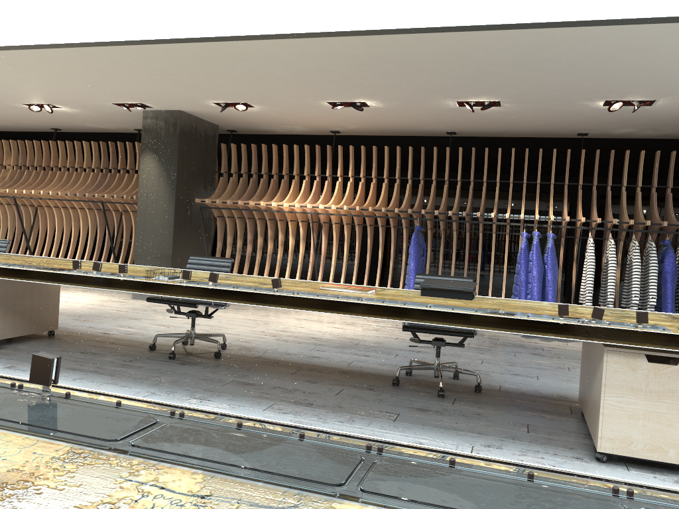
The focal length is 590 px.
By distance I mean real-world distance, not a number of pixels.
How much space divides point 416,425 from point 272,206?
579cm

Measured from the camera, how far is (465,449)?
10.7 ft

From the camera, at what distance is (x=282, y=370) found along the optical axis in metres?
4.83

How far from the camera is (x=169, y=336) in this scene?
5.28m

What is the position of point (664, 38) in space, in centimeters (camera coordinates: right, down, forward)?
(245, -156, 443)

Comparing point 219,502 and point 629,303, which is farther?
point 629,303

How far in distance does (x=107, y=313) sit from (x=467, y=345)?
14.1 feet

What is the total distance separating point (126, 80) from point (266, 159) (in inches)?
118

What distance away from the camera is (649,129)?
769 cm

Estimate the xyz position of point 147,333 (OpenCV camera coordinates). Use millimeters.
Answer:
(-1981, 915, 6068)

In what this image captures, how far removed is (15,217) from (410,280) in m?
7.88

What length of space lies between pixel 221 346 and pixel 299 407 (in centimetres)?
185

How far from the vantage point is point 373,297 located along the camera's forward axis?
3757mm

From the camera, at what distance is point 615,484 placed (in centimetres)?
100

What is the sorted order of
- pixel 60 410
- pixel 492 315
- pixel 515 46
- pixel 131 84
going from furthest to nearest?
pixel 131 84, pixel 515 46, pixel 492 315, pixel 60 410

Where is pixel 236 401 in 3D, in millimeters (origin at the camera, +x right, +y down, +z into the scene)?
(-679, 1034, 3873)

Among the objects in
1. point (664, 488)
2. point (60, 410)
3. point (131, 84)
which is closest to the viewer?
point (664, 488)

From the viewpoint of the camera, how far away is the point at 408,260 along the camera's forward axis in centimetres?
786

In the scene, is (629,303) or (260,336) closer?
(260,336)

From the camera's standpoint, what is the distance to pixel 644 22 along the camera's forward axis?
355 cm

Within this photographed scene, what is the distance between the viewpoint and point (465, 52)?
16.6 feet

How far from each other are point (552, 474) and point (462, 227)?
14.5 meters
